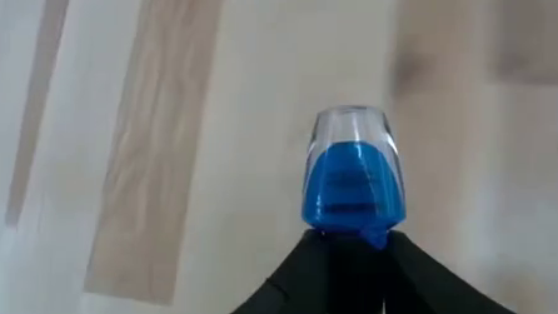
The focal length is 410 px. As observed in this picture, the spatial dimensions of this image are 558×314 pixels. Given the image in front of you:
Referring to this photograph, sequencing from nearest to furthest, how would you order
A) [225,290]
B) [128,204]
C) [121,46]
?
[225,290] < [128,204] < [121,46]

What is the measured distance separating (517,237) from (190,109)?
15.5cm

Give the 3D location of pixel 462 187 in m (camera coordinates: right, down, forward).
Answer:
(0.076, 0.012, 0.160)

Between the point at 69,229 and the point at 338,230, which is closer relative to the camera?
the point at 338,230

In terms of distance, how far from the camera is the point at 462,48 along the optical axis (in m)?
0.173

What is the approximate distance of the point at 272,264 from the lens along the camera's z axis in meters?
0.174

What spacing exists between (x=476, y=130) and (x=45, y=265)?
207mm

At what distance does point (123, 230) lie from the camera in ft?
0.643

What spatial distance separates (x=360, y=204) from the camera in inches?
3.72

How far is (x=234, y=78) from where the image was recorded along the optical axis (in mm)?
199

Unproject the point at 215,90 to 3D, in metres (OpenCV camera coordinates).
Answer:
(-0.029, -0.031, 0.200)

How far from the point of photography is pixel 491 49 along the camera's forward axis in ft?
0.558

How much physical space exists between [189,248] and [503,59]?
0.527 feet

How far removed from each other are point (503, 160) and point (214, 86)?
0.134 metres

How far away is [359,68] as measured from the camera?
0.602 feet

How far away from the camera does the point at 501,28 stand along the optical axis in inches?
6.73

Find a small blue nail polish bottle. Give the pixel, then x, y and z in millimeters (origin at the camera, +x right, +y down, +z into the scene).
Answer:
(352, 184), at (18, 7, 96)

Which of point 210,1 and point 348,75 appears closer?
point 348,75
